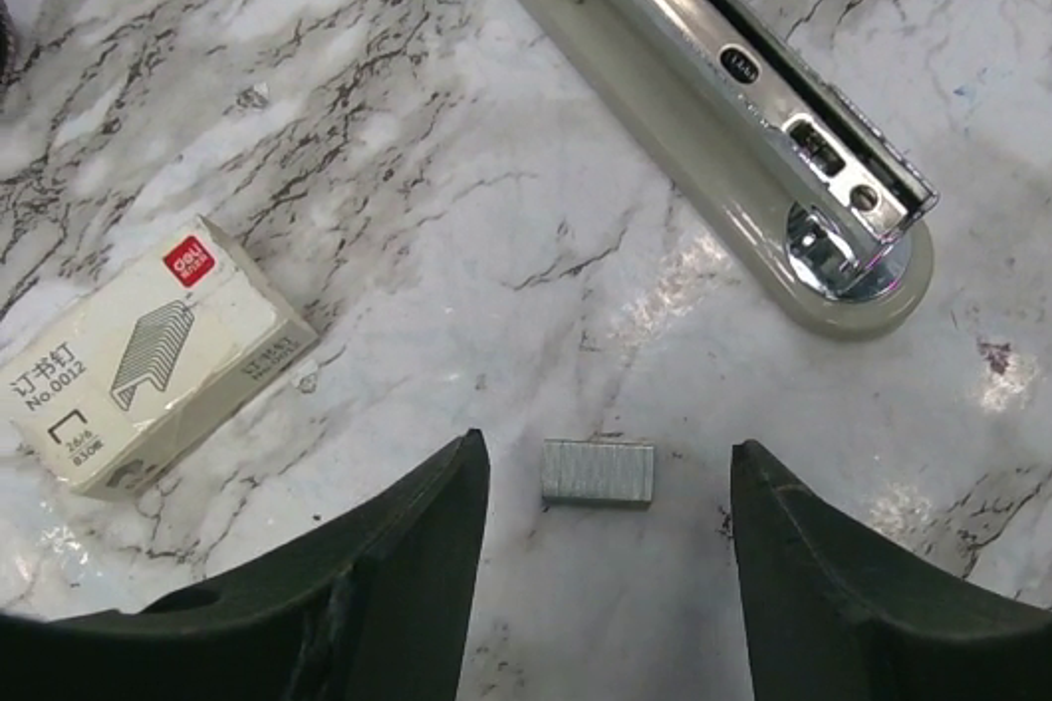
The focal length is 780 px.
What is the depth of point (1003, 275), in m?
0.180
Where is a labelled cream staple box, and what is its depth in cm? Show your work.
Location: (147, 364)
Endpoints: (41, 453), (258, 271)
Span in pixels = sqrt((258 - 41)**2 + (453 - 271)**2) = 283 px
True span ~ 5.5 cm
Distance from the camera = focal length * true span / span in pixels = 780 * 5.5 / 283 = 15.2 cm
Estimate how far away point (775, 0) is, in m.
0.189
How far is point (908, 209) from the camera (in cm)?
15.0
